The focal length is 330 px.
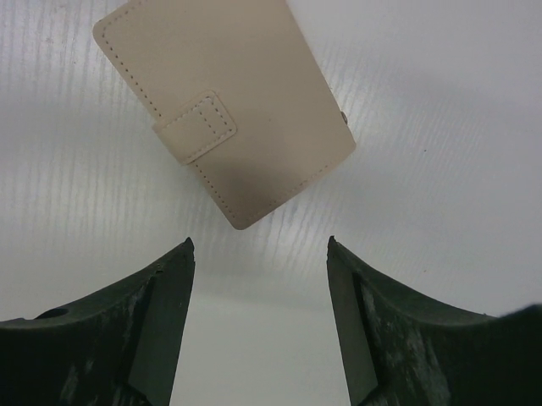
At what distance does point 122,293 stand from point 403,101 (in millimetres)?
169

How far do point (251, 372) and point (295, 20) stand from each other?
0.732 ft

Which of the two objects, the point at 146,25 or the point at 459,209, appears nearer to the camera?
the point at 146,25

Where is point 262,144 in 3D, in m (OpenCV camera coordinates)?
(-0.005, -0.028, 0.155)

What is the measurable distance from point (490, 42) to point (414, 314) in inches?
7.16

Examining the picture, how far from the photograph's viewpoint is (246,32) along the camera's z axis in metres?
0.139

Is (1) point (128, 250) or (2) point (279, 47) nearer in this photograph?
(2) point (279, 47)

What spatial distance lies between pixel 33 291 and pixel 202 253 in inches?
3.81

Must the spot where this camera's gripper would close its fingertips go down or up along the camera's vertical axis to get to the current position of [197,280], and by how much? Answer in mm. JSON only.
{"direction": "down", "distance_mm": 26}

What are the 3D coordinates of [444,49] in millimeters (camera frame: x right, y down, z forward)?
(92, -84, 177)

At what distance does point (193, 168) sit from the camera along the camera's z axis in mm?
153

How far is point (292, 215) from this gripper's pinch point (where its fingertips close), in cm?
5.2

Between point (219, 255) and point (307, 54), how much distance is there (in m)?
0.119

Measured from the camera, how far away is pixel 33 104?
0.503ft

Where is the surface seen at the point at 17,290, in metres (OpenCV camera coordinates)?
(-0.143, 0.048, 0.184)

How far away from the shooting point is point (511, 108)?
19.7cm

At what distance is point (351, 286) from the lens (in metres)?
0.100

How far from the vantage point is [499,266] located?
9.43 inches

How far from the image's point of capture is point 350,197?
199mm

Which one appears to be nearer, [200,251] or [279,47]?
[279,47]

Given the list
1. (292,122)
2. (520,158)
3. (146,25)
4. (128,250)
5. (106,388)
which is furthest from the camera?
(520,158)

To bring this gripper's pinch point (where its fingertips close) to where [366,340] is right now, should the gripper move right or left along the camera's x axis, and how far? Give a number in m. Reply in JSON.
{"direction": "right", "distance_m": 0.030}

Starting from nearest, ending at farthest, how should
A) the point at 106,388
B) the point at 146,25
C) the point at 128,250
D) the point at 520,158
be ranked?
the point at 106,388 → the point at 146,25 → the point at 128,250 → the point at 520,158

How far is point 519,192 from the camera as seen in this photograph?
21.9 cm

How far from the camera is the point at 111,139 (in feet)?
0.540

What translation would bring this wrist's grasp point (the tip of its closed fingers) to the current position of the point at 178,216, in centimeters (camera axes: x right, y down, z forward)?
(-4.7, -1.3, 3.6)

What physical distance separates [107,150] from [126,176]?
1.5 cm
